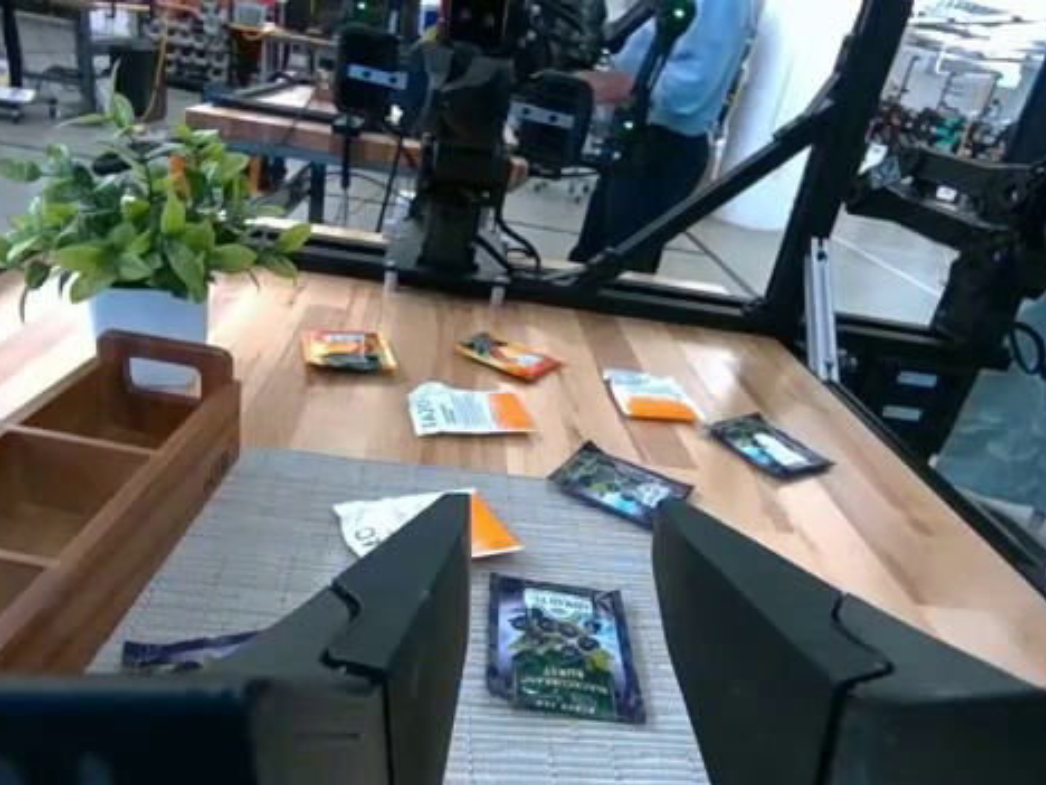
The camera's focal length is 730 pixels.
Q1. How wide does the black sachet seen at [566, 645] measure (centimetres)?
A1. 6.6 cm

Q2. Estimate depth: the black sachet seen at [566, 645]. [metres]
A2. 0.318 m

